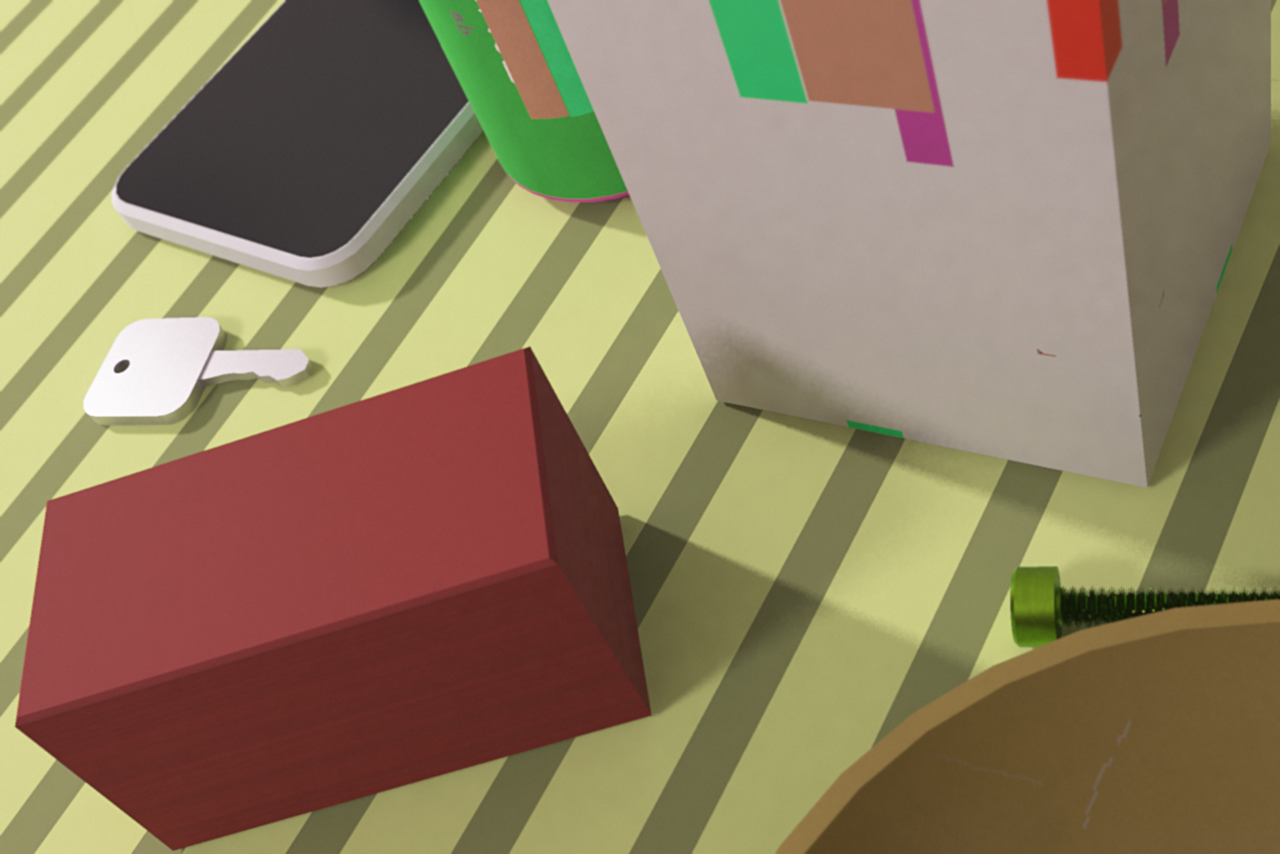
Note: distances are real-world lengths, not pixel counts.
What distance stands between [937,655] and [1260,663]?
5.2 cm

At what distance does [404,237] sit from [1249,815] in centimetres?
19.9

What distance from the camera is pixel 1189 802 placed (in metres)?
0.193

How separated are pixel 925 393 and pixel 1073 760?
6.6 centimetres

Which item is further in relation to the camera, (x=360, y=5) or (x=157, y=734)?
(x=360, y=5)

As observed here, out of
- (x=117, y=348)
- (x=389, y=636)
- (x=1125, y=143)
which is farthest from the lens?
(x=117, y=348)

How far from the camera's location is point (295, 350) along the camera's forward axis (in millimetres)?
308

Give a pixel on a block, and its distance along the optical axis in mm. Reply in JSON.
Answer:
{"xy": [334, 608], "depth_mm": 211}

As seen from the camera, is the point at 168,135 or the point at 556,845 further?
the point at 168,135

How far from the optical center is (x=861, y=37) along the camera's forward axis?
0.188 m

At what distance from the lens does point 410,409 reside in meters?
0.230

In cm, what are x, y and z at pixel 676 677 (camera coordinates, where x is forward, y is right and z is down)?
(24.0, 0.6, 3.8)

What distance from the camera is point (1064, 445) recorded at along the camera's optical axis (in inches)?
9.28

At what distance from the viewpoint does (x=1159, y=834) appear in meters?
0.194

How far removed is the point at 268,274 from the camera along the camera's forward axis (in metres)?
0.330

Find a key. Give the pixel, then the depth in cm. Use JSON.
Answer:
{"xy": [178, 370], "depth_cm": 31.4}

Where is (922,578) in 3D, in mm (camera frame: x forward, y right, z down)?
(238, 42, 23)

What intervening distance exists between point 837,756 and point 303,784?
80 millimetres

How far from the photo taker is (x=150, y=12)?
0.410 m
